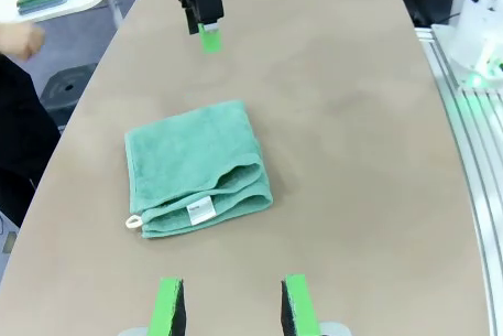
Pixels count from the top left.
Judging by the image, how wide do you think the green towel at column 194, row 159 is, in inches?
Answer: 6.6 inches.
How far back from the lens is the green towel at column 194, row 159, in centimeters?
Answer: 51.5 centimeters.
